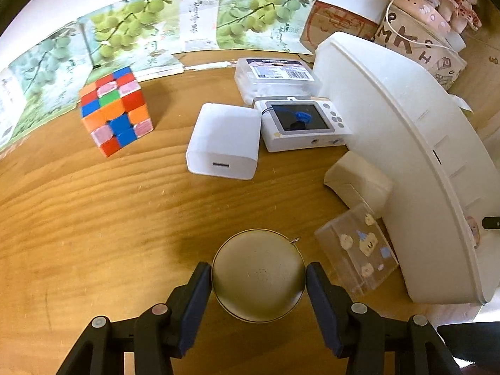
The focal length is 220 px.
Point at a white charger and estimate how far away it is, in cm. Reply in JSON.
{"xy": [223, 142], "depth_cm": 15.0}
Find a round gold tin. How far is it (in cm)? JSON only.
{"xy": [258, 276], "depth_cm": 10.7}
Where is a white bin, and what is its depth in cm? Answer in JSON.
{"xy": [415, 135], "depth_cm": 11.9}
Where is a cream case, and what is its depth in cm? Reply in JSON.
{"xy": [359, 181], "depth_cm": 15.4}
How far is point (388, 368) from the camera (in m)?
0.132
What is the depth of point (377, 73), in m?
0.246
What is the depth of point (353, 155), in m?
0.163
